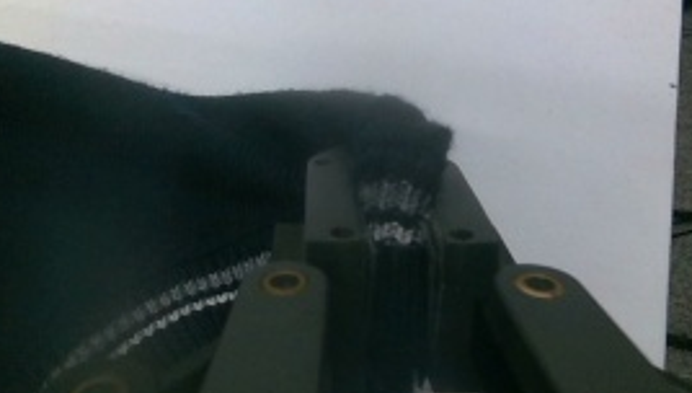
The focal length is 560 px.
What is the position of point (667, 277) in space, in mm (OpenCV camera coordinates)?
(81, 20, 144)

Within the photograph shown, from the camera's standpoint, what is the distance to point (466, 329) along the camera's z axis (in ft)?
0.28

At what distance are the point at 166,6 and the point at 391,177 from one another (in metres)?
0.13

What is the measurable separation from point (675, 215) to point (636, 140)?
2.781 feet

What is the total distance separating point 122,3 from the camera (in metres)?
0.20

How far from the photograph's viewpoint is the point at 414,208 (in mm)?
96

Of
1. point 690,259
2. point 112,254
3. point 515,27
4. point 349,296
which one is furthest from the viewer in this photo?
point 690,259

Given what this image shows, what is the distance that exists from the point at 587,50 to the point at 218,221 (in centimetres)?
13.0

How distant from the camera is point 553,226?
151mm

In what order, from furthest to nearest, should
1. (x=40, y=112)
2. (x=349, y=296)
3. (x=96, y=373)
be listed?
(x=40, y=112) > (x=349, y=296) > (x=96, y=373)

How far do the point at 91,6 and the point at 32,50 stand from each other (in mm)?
31

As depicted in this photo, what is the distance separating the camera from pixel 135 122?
15.9cm

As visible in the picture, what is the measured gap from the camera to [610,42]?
184 millimetres

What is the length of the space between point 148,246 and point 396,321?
0.255 feet

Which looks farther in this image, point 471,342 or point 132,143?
point 132,143

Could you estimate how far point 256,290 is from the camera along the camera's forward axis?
73mm

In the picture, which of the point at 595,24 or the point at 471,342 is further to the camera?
the point at 595,24

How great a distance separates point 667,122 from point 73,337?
0.560ft

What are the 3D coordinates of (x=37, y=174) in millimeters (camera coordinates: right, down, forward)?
(-89, -6, 158)

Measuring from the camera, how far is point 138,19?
0.19m

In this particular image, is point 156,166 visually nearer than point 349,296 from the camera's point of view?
No

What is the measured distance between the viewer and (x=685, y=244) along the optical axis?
2.860 ft

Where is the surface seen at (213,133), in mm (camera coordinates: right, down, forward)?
(-37, -18, 154)
